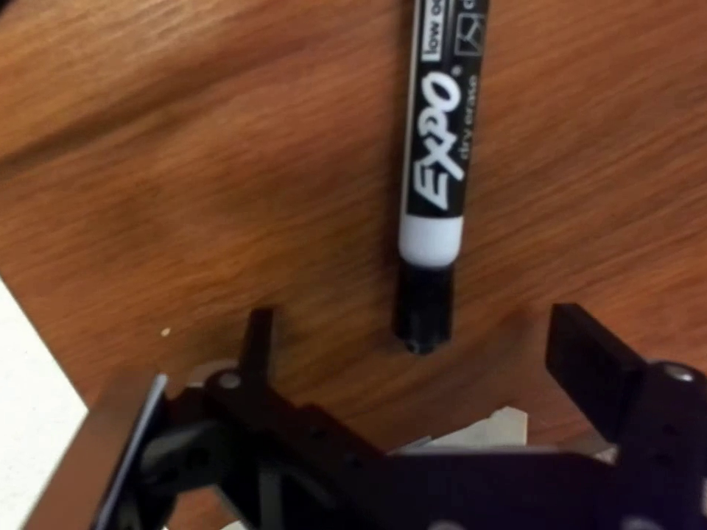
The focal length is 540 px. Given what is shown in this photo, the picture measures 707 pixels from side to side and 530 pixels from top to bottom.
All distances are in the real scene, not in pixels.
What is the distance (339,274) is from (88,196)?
72mm

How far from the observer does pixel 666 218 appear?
167 mm

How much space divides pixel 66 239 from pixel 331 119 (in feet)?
0.259

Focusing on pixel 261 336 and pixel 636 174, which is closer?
pixel 261 336

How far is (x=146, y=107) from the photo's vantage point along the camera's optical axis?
135mm

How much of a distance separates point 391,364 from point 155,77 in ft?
0.348

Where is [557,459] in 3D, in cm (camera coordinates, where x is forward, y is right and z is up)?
(8.9, 3.3, -3.1)

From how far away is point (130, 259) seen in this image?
147 millimetres

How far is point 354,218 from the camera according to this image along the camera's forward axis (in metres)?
0.153

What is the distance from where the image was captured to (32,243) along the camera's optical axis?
0.466 feet

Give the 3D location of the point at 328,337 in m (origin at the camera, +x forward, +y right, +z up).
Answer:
(0.164, -0.008, -0.022)

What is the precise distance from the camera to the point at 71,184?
5.45 inches

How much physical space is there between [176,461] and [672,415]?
8.9 centimetres

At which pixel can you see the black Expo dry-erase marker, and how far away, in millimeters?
(440, 132), 133 millimeters

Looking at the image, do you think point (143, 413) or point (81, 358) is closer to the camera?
point (143, 413)

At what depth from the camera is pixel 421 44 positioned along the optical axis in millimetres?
129

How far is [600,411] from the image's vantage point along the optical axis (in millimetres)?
136

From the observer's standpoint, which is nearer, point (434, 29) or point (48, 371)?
point (434, 29)
